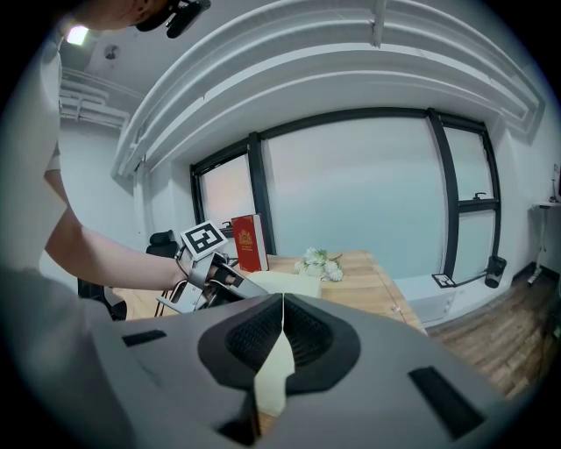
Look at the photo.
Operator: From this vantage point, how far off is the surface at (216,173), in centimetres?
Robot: 131.7 cm
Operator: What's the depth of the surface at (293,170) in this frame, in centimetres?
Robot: 107.6 cm
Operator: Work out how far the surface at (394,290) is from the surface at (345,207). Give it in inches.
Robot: 31.0 in
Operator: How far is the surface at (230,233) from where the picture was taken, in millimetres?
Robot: 1324 mm
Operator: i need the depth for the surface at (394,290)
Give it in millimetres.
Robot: 289 mm
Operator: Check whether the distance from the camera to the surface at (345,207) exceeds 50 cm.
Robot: Yes
